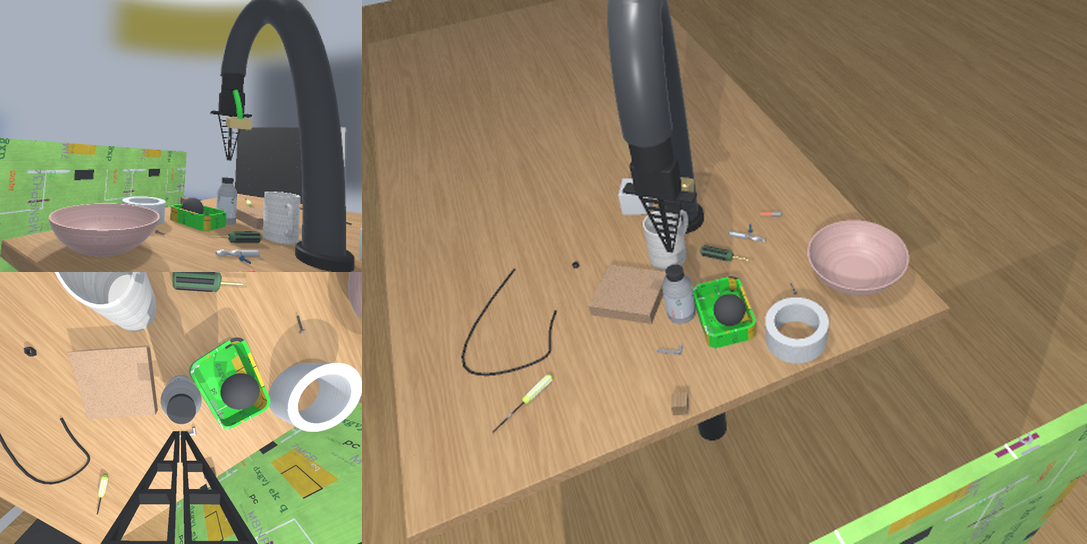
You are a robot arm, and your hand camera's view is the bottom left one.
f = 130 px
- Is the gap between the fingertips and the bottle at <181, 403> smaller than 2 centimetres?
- no
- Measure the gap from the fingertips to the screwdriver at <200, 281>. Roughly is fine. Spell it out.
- twenty-one centimetres
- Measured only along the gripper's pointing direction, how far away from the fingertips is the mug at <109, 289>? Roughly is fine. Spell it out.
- sixteen centimetres
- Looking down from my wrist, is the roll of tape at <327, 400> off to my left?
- no
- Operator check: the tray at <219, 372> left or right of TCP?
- right
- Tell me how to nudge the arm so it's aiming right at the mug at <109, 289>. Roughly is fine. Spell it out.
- left: ten centimetres; up: fifteen centimetres
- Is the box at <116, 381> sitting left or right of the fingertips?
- left
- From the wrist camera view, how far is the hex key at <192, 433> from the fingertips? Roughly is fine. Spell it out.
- eighteen centimetres
